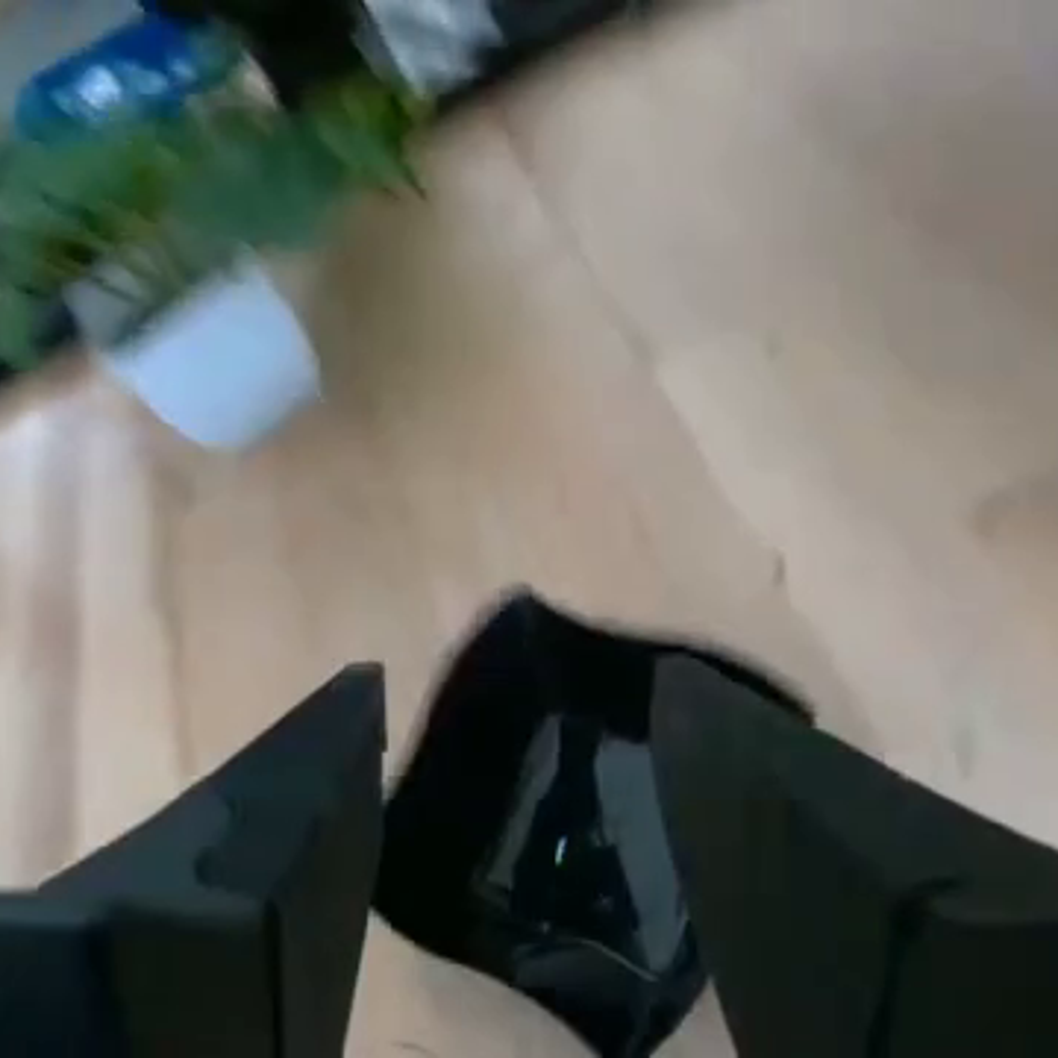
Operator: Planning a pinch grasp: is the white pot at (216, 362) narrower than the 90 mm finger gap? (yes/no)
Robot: yes
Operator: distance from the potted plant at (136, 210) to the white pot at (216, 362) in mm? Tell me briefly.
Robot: About 61 mm.
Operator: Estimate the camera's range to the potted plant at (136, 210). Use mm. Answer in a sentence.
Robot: It's about 307 mm away.
